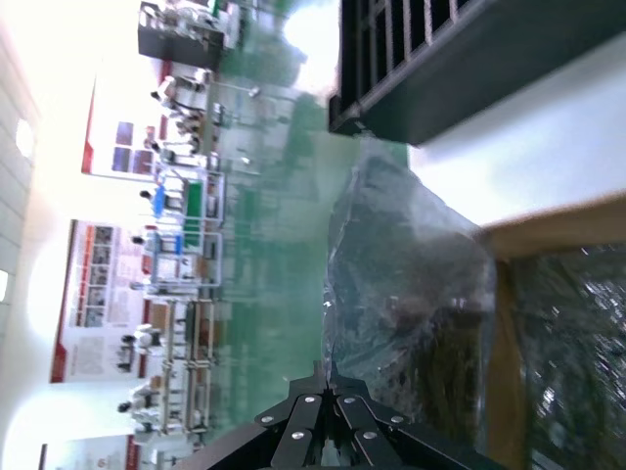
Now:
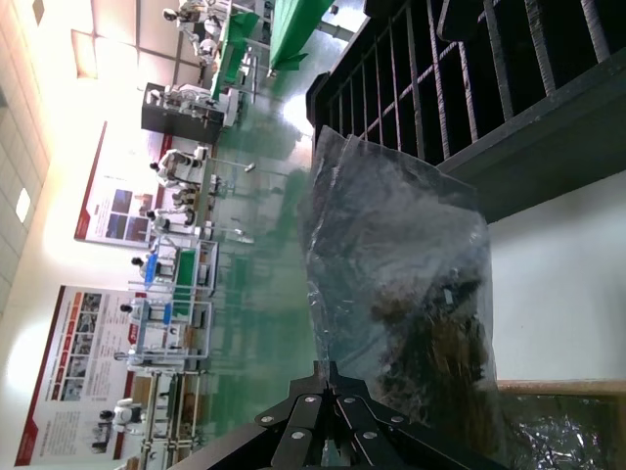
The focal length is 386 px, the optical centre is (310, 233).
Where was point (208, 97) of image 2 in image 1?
[207, 15]
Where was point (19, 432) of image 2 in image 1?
[49, 354]
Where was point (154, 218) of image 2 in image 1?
[158, 150]
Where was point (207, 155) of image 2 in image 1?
[210, 78]
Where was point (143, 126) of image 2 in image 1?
[140, 51]
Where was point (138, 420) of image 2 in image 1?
[158, 343]
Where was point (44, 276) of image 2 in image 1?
[55, 210]
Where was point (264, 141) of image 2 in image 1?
[269, 62]
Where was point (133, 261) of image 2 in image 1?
[141, 194]
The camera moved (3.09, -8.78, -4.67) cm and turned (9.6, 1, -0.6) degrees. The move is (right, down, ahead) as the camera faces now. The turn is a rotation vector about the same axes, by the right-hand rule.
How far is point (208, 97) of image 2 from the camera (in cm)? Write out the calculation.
Match in image 1: (207, 15)
Lens distortion: small
With the camera's turn undone = (207, 15) rotated by (-9.6, -1, 0.6) degrees = (210, 92)
Disparity in y = 92 − 97 = -5 px, too small to triangulate
Depth ≈ 632.6 cm
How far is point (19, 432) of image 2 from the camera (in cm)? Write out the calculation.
Match in image 1: (49, 354)
Lens distortion: small
With the camera's turn undone = (49, 354) rotated by (-9.6, -1, 0.6) degrees = (18, 429)
Disparity in y = 429 − 432 = -3 px, too small to triangulate
Depth ≈ 601.4 cm
